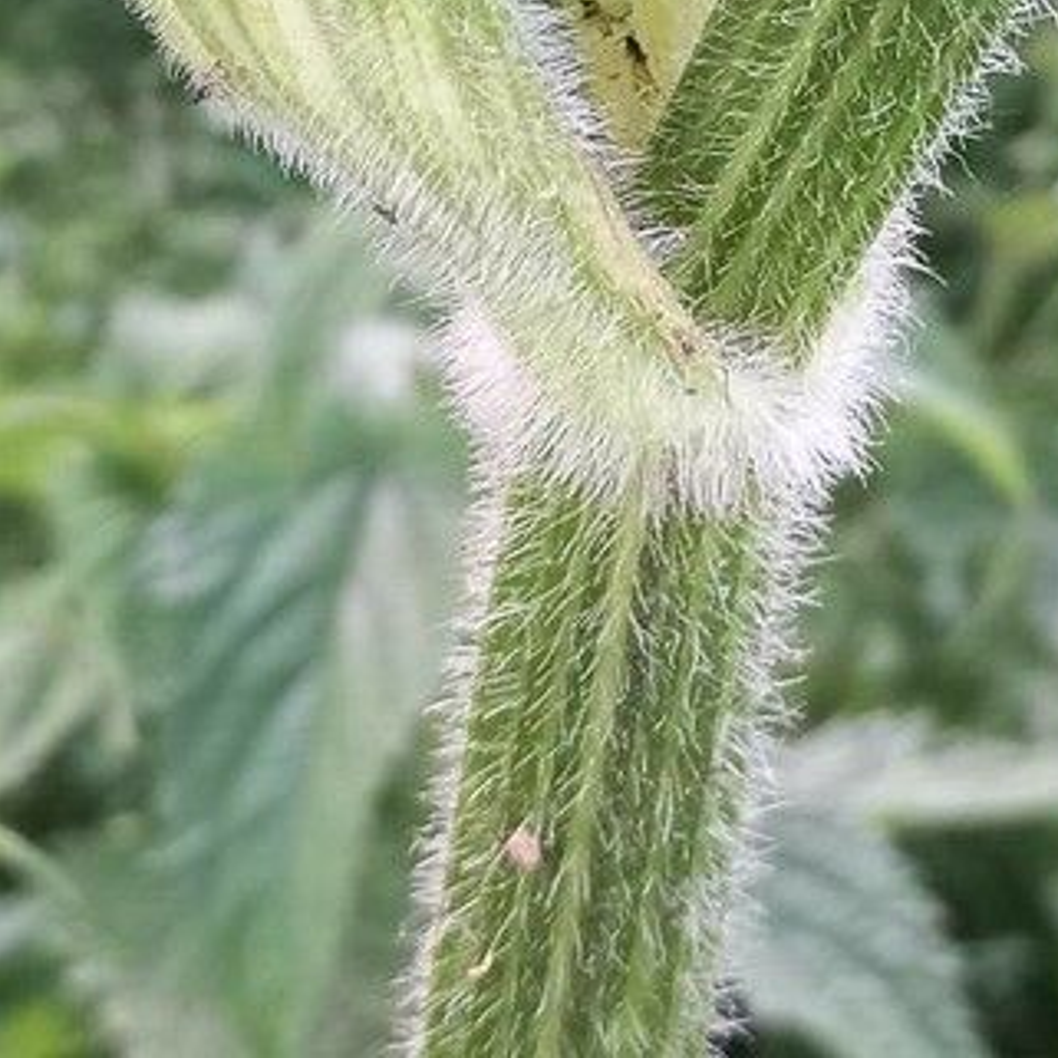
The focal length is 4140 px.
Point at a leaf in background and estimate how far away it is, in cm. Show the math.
Position in the image: (288, 716)
Edges: (255, 1039), (327, 479)
Apparent span = √((327 − 255)² + (1039 − 479)²) = 565 px
True span ≈ 6.5 cm
Depth = focal length × true span / apparent span = 4140 × 6.5 / 565 = 47.6 cm
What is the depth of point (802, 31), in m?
0.374
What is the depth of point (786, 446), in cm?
38.3
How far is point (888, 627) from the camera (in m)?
0.630
